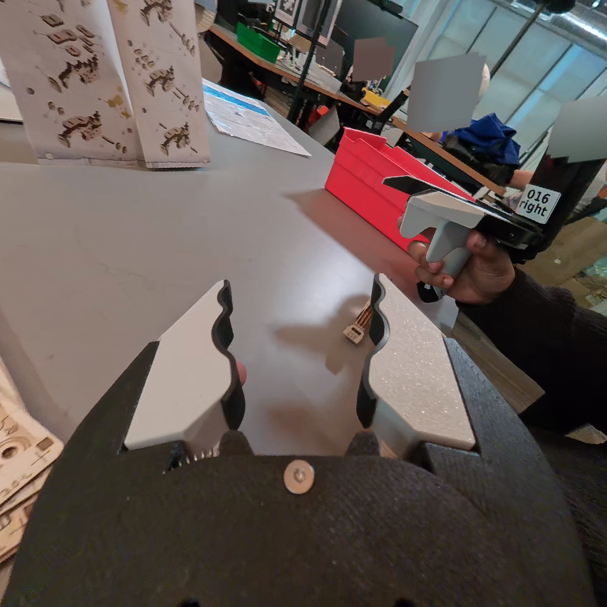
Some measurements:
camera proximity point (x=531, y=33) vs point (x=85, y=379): Point (x=85, y=379).
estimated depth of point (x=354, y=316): 27.5 centimeters.
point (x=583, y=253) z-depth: 317.7 centimeters.
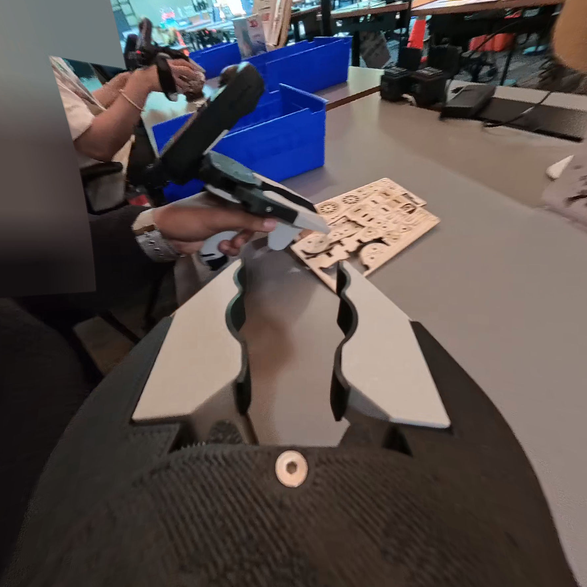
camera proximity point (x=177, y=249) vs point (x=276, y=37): Point (x=177, y=249).
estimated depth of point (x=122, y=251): 30.2 centimeters.
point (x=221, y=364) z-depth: 7.6 centimeters.
